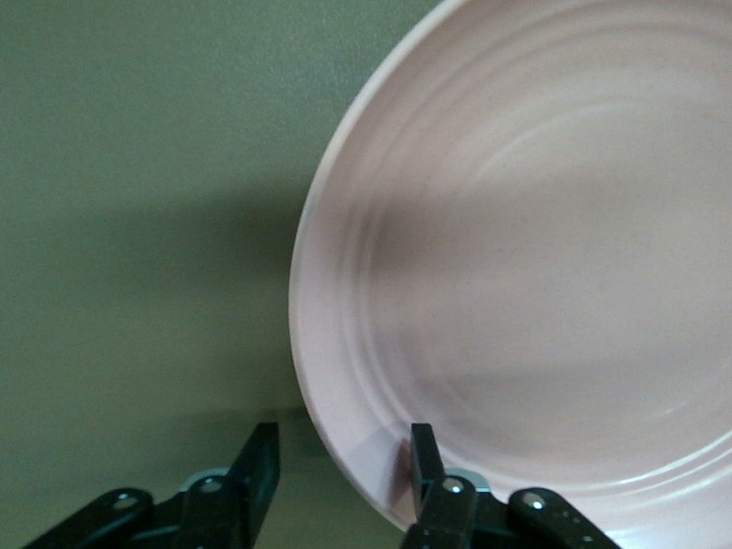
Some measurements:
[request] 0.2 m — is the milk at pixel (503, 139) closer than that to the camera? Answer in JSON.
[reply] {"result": null}
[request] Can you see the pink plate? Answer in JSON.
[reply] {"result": true}
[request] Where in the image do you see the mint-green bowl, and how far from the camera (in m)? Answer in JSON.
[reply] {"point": null, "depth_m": null}
